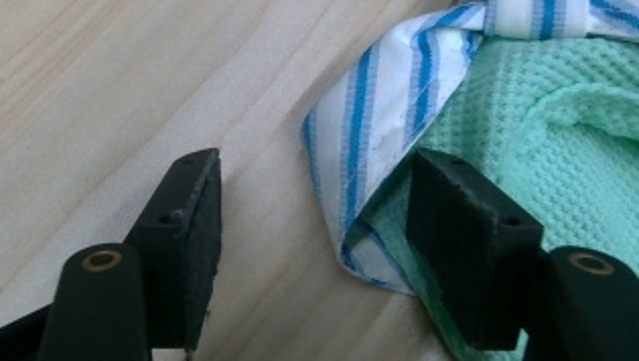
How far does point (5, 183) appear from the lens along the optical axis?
0.108 m

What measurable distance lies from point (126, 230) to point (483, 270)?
0.271 ft

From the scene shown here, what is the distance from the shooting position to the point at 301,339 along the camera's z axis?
0.106 meters

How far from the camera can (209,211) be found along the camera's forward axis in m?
0.084

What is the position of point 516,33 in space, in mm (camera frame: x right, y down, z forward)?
(44, -33, 100)

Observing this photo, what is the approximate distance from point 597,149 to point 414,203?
5.5cm

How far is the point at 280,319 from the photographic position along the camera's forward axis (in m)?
0.107

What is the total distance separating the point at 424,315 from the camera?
111 mm

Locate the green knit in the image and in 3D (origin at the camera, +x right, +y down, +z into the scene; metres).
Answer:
(581, 145), at (0.064, -0.009, 0.114)

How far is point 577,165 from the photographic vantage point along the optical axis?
113 mm

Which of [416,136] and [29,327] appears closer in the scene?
[29,327]

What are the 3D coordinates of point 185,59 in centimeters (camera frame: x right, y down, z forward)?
(-3.8, -3.4, 12.0)

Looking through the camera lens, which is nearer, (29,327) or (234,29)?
(29,327)

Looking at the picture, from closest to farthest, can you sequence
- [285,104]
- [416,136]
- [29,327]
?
[29,327] → [416,136] → [285,104]

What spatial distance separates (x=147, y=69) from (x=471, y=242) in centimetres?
9.5

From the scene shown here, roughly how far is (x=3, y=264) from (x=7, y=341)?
0.187 feet

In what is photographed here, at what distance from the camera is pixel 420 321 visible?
11.0cm

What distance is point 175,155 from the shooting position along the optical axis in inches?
4.47
